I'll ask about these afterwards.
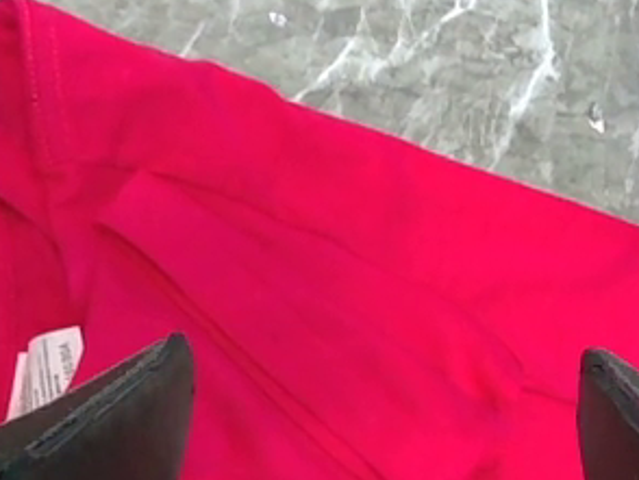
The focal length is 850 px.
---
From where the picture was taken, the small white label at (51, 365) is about 29.6 cm away.
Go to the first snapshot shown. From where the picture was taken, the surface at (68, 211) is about 31.6 cm away.
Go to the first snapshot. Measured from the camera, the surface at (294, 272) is 34.5 cm away.
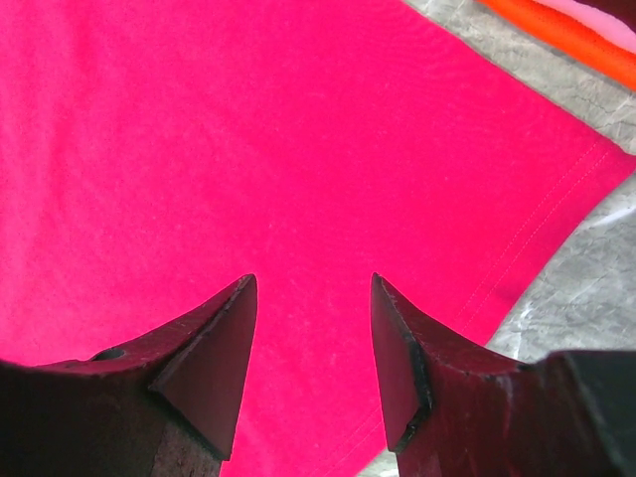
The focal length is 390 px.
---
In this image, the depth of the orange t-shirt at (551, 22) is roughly 17.3 cm.
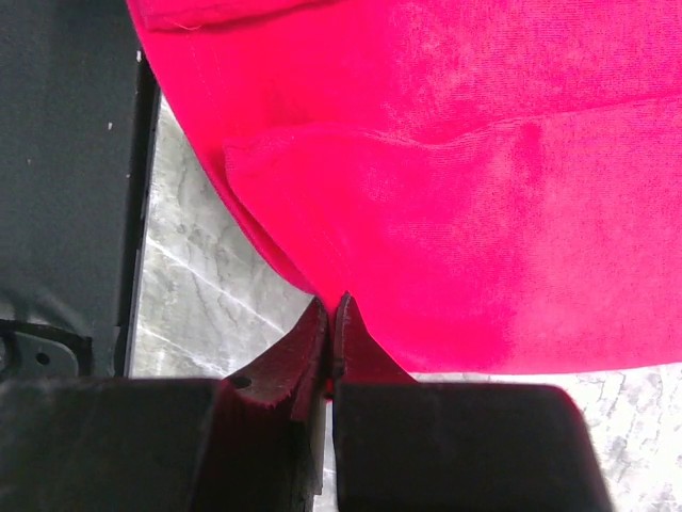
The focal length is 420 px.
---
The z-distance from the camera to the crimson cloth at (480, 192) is 14.9 cm.
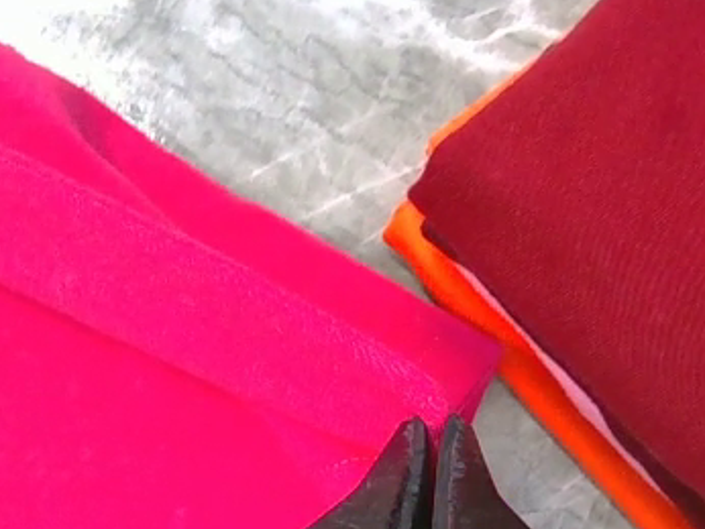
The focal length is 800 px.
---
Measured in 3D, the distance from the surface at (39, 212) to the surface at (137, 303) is 2.9 cm.
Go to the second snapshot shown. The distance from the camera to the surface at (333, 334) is 25.8 cm.
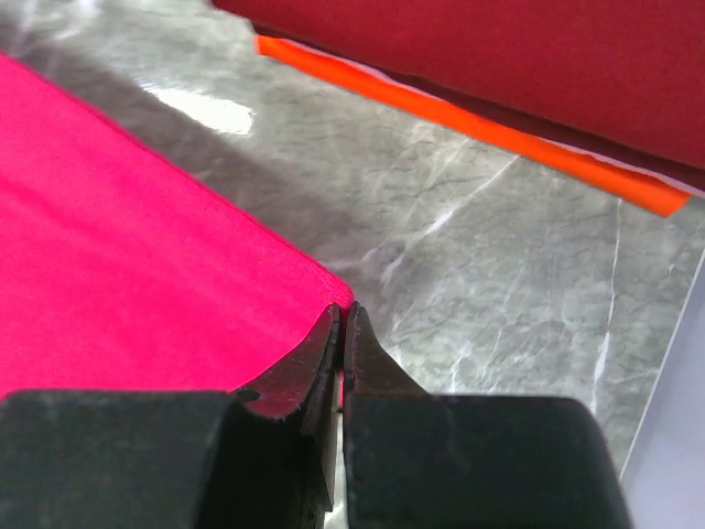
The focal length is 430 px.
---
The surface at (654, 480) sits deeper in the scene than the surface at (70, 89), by 3.8 cm.
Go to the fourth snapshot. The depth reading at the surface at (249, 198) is 22.3 cm.
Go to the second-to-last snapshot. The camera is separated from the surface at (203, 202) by 21.2 cm.
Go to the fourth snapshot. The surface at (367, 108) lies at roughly 22.7 cm from the camera.
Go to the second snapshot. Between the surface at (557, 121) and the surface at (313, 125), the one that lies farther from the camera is the surface at (313, 125).
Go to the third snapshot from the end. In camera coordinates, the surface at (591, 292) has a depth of 16.2 cm.
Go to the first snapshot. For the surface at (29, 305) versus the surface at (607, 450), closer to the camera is the surface at (607, 450).
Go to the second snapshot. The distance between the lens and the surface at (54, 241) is 31.5 cm.
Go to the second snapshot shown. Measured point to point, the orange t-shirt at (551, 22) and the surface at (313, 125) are 12.8 cm apart.
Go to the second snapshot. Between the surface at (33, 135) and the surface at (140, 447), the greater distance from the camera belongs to the surface at (33, 135).
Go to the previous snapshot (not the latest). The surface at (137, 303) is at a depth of 18.9 cm.
